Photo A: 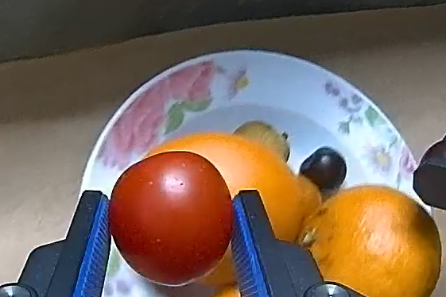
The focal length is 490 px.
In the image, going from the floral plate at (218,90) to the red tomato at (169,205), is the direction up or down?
down

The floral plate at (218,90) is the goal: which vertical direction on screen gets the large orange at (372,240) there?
up

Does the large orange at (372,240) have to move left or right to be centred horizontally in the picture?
left

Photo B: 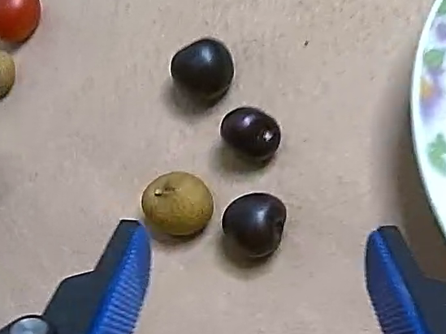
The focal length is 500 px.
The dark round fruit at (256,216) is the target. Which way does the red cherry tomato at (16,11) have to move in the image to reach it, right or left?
right

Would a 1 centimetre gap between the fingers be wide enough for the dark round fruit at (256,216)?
No

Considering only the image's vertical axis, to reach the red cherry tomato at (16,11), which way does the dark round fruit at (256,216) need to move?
up

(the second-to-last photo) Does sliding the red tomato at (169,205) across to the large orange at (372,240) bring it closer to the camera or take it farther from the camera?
farther

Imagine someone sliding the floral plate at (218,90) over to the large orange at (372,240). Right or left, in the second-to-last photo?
right

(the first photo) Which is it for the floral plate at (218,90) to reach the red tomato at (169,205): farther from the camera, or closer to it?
closer

